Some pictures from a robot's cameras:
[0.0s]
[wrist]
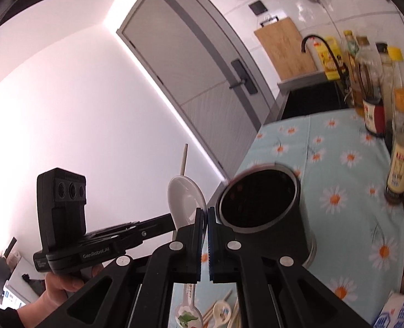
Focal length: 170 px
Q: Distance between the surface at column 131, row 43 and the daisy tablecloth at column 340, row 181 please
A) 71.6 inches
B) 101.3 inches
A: A)
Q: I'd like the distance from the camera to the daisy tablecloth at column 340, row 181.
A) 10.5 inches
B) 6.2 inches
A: A)
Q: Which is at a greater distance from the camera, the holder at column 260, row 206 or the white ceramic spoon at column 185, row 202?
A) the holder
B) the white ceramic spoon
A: A)
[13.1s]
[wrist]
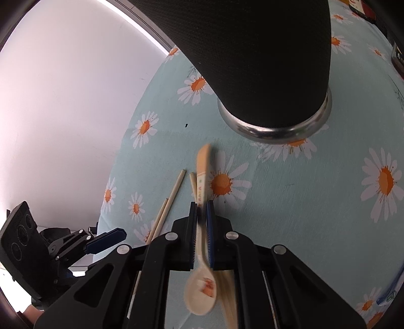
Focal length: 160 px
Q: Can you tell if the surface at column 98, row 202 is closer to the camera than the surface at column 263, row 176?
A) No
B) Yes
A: A)
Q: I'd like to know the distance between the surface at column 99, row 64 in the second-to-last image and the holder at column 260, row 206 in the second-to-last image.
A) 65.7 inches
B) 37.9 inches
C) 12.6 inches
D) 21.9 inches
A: A)
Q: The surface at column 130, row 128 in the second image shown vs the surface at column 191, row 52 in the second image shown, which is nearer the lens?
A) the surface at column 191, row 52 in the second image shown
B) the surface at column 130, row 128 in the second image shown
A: A)
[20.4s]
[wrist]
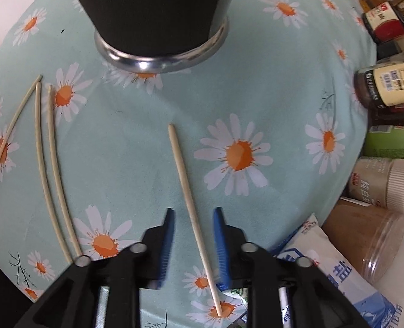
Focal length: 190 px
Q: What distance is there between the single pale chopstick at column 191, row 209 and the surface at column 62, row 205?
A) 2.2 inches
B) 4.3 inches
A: B)
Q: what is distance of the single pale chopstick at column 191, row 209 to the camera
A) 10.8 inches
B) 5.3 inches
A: B)
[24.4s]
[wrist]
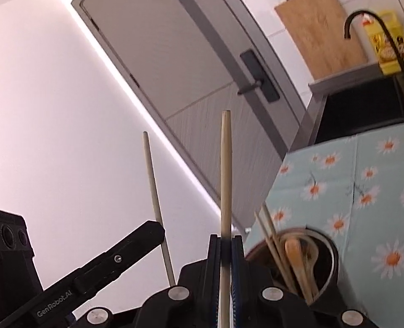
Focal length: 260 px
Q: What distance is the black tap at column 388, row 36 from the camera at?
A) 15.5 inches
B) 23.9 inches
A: B)
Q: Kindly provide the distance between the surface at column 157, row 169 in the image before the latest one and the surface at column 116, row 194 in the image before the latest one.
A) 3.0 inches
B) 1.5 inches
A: B)
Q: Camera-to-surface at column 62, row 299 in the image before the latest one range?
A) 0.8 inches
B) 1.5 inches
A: B)
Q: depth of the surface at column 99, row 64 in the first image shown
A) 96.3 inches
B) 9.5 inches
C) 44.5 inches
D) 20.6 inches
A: C)
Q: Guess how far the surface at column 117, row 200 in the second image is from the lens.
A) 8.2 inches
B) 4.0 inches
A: A)
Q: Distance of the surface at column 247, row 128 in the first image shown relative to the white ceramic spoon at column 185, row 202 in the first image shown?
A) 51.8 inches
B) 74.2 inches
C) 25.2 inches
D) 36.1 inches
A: A)
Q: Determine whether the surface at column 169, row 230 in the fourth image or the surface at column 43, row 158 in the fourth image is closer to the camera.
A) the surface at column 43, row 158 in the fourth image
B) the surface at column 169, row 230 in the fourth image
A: A)
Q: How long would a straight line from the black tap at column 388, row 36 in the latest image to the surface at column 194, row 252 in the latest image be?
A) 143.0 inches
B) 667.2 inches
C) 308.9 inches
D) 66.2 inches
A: D)
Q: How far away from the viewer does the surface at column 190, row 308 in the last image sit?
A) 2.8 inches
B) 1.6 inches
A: A)
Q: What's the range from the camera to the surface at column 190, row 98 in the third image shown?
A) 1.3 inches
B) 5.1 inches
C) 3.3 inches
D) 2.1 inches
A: B)
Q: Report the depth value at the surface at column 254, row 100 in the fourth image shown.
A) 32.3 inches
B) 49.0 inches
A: B)
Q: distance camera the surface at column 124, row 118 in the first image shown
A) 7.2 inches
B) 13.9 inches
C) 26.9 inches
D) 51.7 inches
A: D)
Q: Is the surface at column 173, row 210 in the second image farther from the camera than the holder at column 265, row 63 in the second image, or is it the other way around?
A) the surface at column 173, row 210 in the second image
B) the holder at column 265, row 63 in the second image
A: A)
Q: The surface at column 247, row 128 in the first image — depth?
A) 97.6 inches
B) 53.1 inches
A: B)
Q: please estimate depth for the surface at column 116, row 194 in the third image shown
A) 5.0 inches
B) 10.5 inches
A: A)
